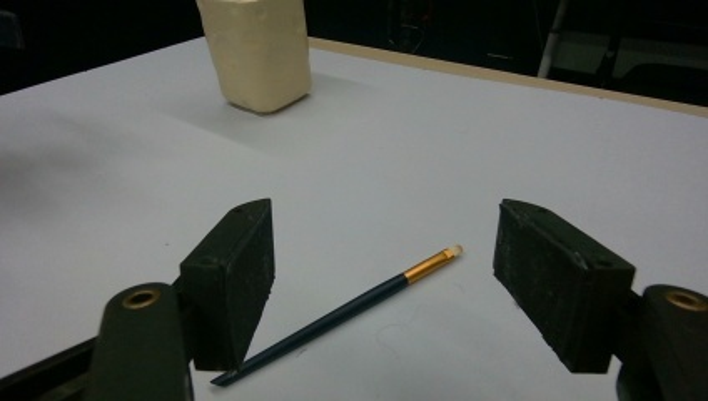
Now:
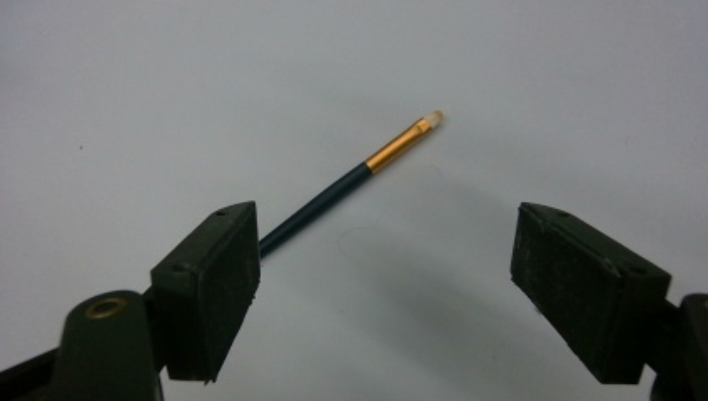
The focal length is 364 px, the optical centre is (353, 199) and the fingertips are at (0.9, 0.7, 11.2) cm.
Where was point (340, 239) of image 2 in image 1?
[378, 333]
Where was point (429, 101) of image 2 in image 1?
[453, 238]
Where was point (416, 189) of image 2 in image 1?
[444, 300]
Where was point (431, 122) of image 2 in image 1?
[454, 252]
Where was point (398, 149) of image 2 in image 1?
[429, 267]
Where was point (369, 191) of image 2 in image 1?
[405, 297]
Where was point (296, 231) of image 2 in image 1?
[340, 321]
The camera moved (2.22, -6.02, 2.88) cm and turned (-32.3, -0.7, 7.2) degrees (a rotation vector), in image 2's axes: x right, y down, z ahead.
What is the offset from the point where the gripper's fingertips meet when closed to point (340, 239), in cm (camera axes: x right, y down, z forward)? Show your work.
Same point in image 1: (378, 333)
Lens distortion: small
Without the rotation = (378, 333) rotated by (32.3, 0.7, -7.2) degrees = (385, 117)
Shift in y = 117 − 239 = -122 px
Pixels from centre = 117 − 199 = -82 px
Depth = (focal length × move down − pixels from centre × move ahead) ÷ shift = (364 × (-6.02) − (-82) × 2.88) ÷ (-122) = (-2191.28 − (-236.16)) ÷ (-122) = -1955.12 ÷ (-122) = 16.0 cm
Right of the camera = (x − centre x) × depth ÷ focal length = (340 − 353) × 16.0 ÷ 364 = -0.6 cm
Down from the camera = (y − centre y) × depth ÷ focal length = (239 − 199) × 16.0 ÷ 364 = 1.8 cm
From the fingertips = (right, down, depth) − fingertips = (-0.6, 1.8, 16.0) − (0.9, 0.7, 11.2) = (-1.5, 1.1, 4.8) cm
If I closed now, would that point be between the fingertips? no
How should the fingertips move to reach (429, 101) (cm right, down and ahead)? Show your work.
Same point in image 1: (453, 238)
Lens distortion: small
Without the rotation = (453, 238) rotated by (32.3, 0.7, -7.2) degrees = (461, 4)
Shift in y = 4 − 101 = -97 px
Pixels from centre = 4 − 199 = -195 px
Depth = (focal length × move down − pixels from centre × move ahead) ÷ shift = (364 × (-6.02) − (-195) × 2.88) ÷ (-97) = (-2191.28 − (-561.6)) ÷ (-97) = -1629.68 ÷ (-97) = 16.8 cm
Right of the camera = (x − centre x) × depth ÷ focal length = (429 − 353) × 16.8 ÷ 364 = 3.5 cm
Down from the camera = (y − centre y) × depth ÷ focal length = (101 − 199) × 16.8 ÷ 364 = -4.5 cm
From the fingertips = (right, down, depth) − fingertips = (3.5, -4.5, 16.8) − (0.9, 0.7, 11.2) = (2.6, -5.2, 5.6) cm
If I closed now, would that point be between the fingertips? no
